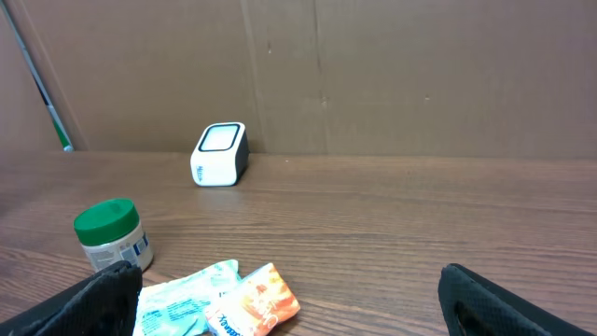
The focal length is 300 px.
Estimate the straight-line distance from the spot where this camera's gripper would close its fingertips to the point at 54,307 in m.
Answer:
0.060

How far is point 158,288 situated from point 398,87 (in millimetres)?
492

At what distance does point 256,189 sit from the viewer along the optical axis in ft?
1.797

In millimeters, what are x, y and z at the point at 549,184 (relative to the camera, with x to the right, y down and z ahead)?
(383, 27, 451)

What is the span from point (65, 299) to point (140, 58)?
30.98 inches

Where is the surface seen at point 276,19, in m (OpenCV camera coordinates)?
(-0.037, -0.281, 0.574)

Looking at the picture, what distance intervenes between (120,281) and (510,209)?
47.4cm

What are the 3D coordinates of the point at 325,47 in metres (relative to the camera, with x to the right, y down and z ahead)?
(0.055, -0.224, 0.566)

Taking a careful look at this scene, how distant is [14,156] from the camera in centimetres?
90.0

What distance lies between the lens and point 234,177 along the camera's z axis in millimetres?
564

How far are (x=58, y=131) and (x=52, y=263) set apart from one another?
0.727 meters

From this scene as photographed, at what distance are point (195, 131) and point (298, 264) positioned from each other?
513 mm

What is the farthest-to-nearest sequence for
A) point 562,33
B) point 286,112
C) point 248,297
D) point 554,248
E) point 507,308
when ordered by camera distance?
point 286,112 > point 562,33 > point 554,248 > point 248,297 > point 507,308

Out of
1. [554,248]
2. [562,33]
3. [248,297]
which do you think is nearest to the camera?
[248,297]

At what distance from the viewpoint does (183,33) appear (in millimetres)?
652

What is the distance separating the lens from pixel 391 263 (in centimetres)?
34.7

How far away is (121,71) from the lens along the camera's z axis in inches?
29.95

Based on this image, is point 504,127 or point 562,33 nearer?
point 562,33

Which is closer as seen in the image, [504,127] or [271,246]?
[271,246]

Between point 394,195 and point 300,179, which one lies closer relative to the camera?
point 394,195

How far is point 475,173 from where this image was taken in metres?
0.510

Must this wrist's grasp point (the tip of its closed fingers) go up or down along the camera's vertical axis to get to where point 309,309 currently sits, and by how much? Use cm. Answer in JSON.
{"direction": "down", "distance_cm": 10.9}

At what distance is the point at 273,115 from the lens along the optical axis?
66.4 centimetres

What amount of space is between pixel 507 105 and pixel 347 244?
0.376m

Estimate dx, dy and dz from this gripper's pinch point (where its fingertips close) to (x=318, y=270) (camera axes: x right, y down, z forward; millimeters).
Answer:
(27, 85, 256)

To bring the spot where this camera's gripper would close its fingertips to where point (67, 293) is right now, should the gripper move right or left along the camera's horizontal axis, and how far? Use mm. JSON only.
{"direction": "left", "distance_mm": 51}

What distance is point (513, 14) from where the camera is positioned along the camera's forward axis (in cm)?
45.3
